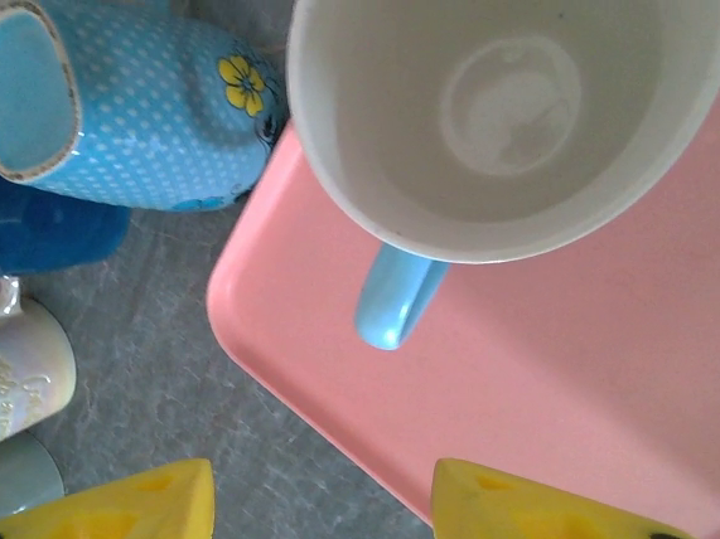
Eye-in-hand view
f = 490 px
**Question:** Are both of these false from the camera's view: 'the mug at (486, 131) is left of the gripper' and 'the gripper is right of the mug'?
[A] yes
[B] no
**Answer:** [A] yes

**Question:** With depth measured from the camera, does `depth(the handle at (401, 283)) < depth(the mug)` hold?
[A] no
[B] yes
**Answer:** [B] yes

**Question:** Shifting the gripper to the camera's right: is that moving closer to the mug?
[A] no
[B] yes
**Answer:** [B] yes

